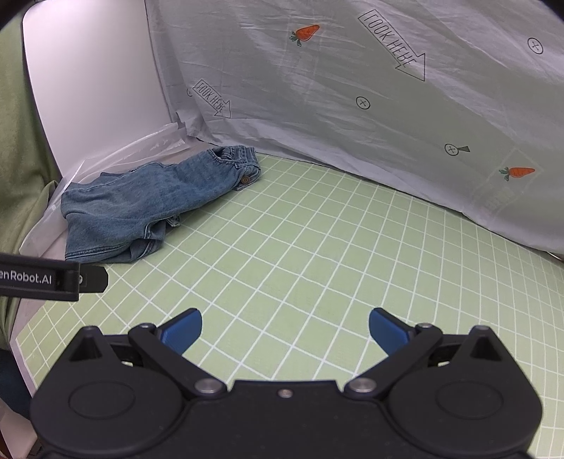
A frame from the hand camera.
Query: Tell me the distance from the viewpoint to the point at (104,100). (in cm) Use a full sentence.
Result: Relative to the camera, the point at (104,100) sits at a depth of 49.5 centimetres.
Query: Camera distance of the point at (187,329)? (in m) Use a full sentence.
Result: The z-distance from the camera to the point at (187,329) is 0.104 metres.
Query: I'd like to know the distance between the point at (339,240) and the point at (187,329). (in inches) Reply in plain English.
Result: Straight-line distance, the point at (339,240) to the point at (187,329): 13.0 inches.
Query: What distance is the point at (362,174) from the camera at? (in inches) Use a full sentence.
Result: From where the picture was taken, the point at (362,174) is about 21.0 inches away.
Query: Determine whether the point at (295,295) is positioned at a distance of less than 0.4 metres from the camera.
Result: yes
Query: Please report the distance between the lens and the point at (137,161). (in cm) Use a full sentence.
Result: The range from the camera to the point at (137,161) is 58.4 centimetres.
